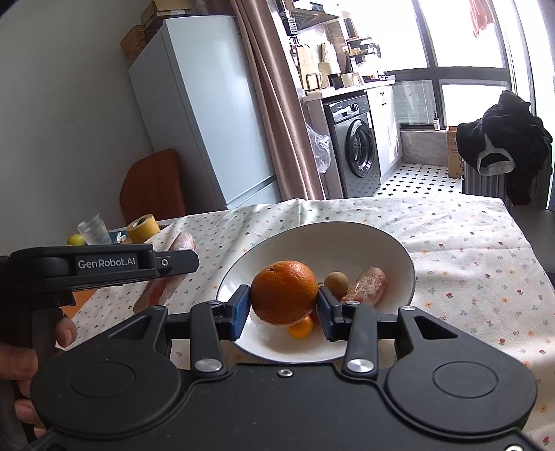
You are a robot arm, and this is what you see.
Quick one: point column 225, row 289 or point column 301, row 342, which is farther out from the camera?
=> point column 225, row 289
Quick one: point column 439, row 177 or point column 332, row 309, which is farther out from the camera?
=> point column 439, row 177
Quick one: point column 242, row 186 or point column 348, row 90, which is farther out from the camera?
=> point column 348, row 90
